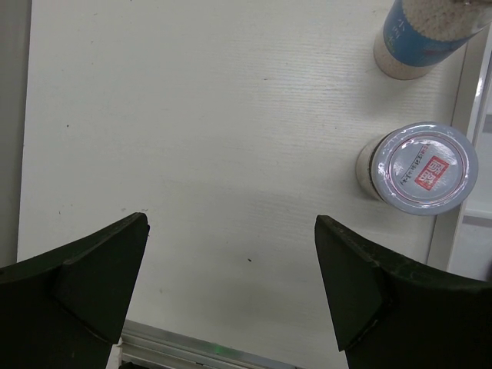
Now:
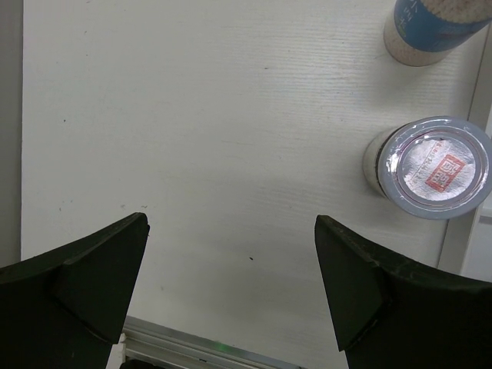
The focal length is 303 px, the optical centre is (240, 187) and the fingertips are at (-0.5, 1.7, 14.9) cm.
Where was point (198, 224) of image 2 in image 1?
[198, 228]
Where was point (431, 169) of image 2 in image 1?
[419, 169]
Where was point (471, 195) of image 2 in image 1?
[456, 192]
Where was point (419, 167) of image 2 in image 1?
[408, 168]
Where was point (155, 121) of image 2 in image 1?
[157, 127]
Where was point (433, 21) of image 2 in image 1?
[418, 38]
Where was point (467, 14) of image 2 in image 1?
[448, 33]
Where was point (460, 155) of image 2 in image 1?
[444, 156]
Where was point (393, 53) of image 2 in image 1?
[382, 67]
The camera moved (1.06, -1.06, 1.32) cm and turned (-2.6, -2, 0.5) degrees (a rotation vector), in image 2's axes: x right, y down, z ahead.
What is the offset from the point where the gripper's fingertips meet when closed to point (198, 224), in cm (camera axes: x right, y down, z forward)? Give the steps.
In image 1: (198, 228)
Lens distortion: small
Corrected for the turn = (198, 228) rotated by (2.6, 2, -0.5) degrees = (209, 214)
Parallax in x = 209 - 198 = 11 px
Pixels from centre = 209 - 240 = -31 px
Depth = (focal length · move right - pixels from centre · move ahead) / parallax = (303 · 1.06 - (-31) · 1.32) / 11 = (321.18 - (-40.92)) / 11 = 362.1 / 11 = 32.9 cm
Right of the camera = (x - centre x) · depth / focal length = (198 - 240) · 32.9 / 303 = -4.6 cm
Down from the camera = (y - centre y) · depth / focal length = (224 - 187) · 32.9 / 303 = 4.0 cm
From the fingertips = (right, down, depth) - fingertips = (-4.6, 4.0, 32.9) - (-0.5, 1.7, 14.9) = (-4.1, 2.3, 18.0) cm
Is that point where the fingertips would close? no
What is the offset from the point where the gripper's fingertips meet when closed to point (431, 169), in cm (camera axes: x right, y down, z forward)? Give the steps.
In image 1: (419, 169)
Lens distortion: small
Corrected for the turn = (419, 169) rotated by (2.6, 2, -0.5) degrees = (434, 153)
Parallax in y = 153 - 169 = -16 px
Pixels from centre = 153 - 187 = -34 px
Depth = (focal length · move down - pixels from centre · move ahead) / parallax = (303 · (-1.06) - (-34) · 1.32) / (-16) = (-321.18 - (-44.88)) / (-16) = -276.3 / (-16) = 17.3 cm
Right of the camera ≈ 11.1 cm
Down from the camera ≈ -1.0 cm
From the fingertips = (right, down, depth) - fingertips = (11.1, -1.0, 17.3) - (-0.5, 1.7, 14.9) = (11.6, -2.7, 2.4) cm
Is that point where the fingertips would close? no
